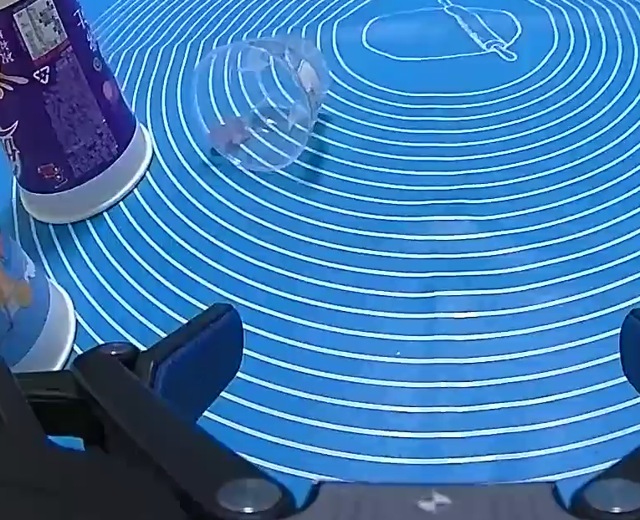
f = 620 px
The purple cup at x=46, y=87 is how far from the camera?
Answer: 25.2 centimetres from the camera.
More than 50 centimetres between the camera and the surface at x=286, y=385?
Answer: No.
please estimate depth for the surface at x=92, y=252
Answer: It's 28.5 centimetres away.
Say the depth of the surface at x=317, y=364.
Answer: Its depth is about 22.9 centimetres.
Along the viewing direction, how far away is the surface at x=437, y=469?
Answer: Looks like 19.6 centimetres.
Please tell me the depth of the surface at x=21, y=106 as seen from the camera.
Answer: Its depth is about 25.4 centimetres.
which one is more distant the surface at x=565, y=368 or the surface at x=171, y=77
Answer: Farther: the surface at x=171, y=77
